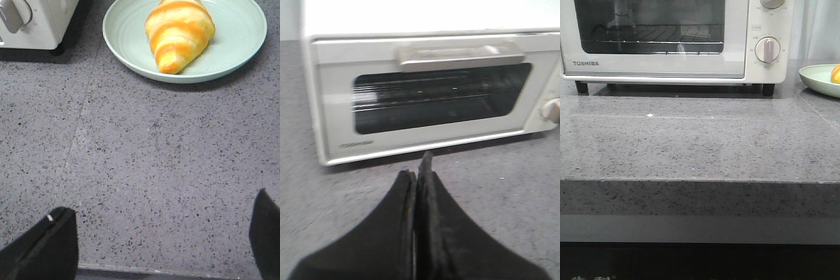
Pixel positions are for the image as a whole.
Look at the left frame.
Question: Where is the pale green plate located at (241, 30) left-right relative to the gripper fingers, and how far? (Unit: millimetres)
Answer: 103 millimetres to the right

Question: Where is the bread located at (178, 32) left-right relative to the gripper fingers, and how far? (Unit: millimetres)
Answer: 20 millimetres to the right

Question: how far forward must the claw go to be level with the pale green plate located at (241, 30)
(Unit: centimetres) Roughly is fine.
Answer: 32 centimetres

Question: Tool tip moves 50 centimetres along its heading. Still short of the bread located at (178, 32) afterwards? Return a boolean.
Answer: false

